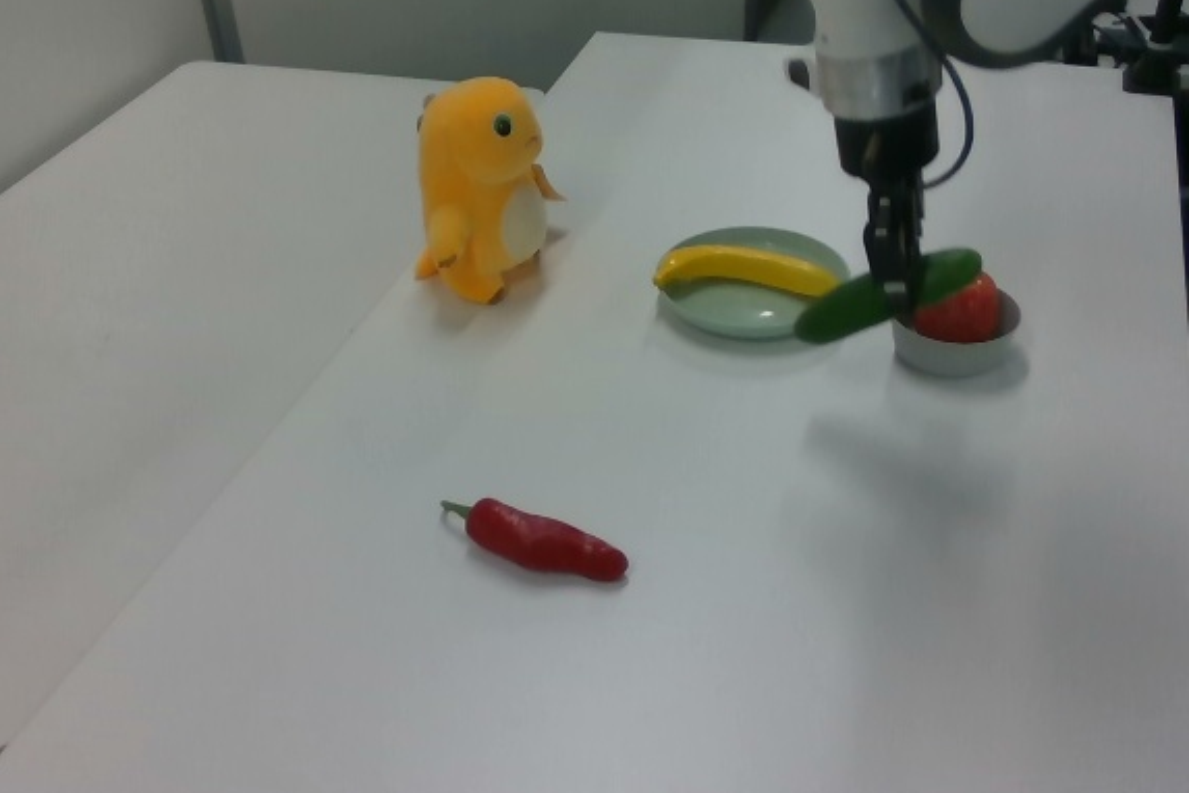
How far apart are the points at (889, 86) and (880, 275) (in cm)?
15.5
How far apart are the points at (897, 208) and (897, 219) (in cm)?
1.2
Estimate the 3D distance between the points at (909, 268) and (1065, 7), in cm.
27.0
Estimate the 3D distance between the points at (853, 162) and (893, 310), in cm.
13.6
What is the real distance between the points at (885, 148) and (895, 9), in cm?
10.7
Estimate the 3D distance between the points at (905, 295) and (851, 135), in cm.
14.7
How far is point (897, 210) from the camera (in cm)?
96.9
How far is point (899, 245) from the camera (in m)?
0.961
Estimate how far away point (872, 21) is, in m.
0.889
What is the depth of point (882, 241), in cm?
96.1
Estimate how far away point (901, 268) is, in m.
0.979
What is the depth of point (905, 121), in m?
0.938
